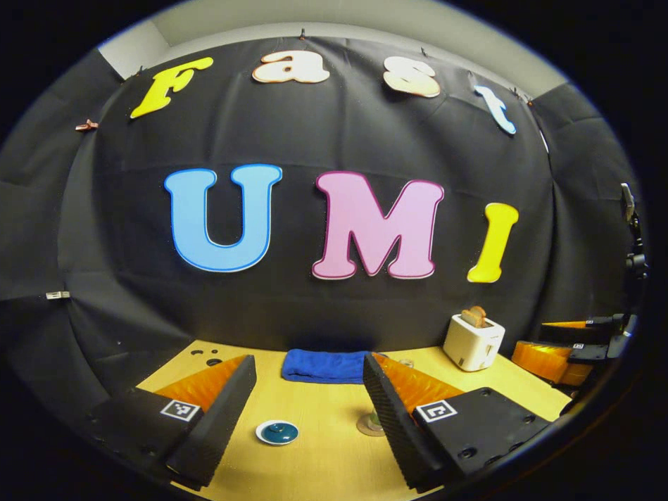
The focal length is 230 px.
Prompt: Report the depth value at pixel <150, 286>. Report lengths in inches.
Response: Depth: 22.2 in.

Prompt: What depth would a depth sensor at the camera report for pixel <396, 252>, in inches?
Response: 24.4 in, roughly.

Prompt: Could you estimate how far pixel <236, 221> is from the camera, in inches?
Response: The camera is 21.7 in from pixel <236, 221>.

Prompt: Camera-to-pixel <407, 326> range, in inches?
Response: About 27.6 in.

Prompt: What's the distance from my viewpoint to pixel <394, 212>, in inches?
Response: Around 23.0 in.

